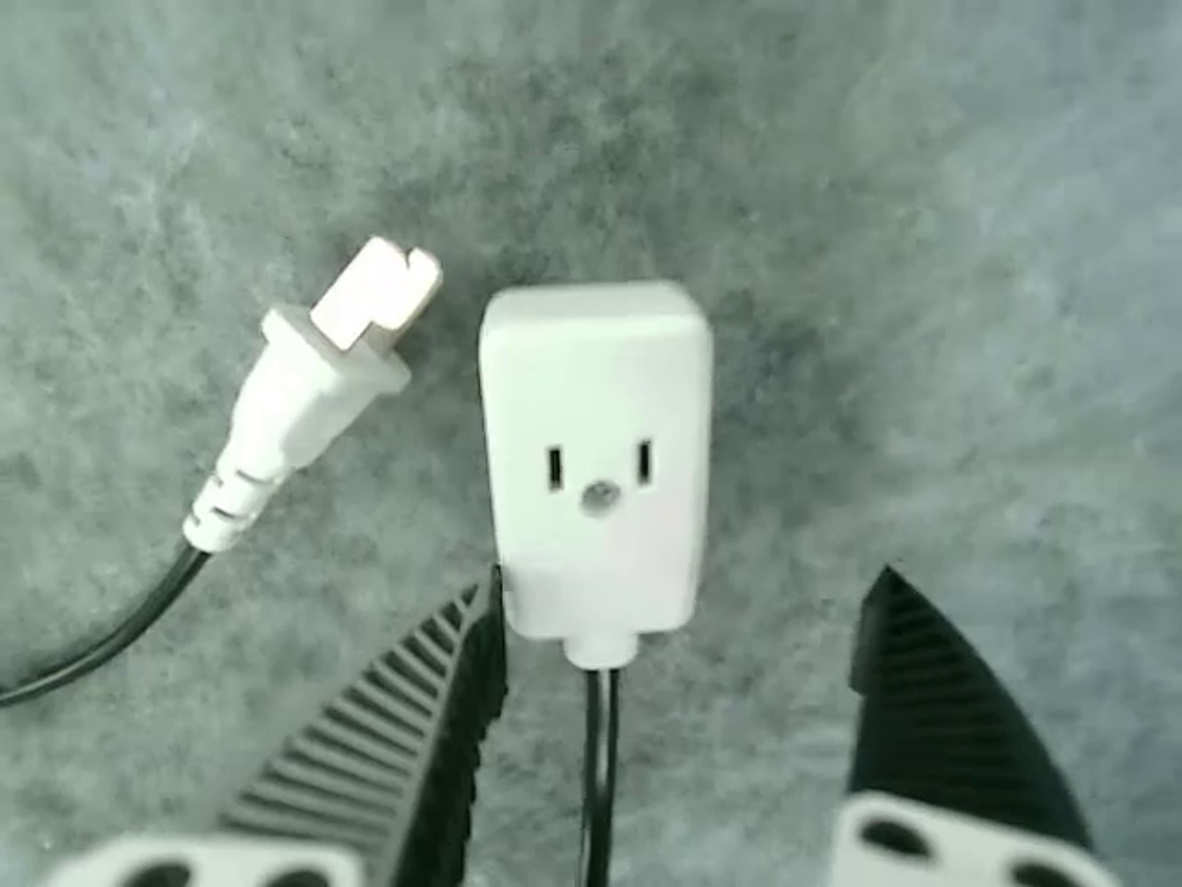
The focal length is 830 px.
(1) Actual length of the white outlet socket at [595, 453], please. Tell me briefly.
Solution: 5.3 centimetres, roughly.
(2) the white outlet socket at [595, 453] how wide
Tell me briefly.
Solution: Approximately 2.8 centimetres.
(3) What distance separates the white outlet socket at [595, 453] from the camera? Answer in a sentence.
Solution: That's 10.5 centimetres.
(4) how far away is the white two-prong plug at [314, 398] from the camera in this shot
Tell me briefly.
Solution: Maybe 11.5 centimetres.
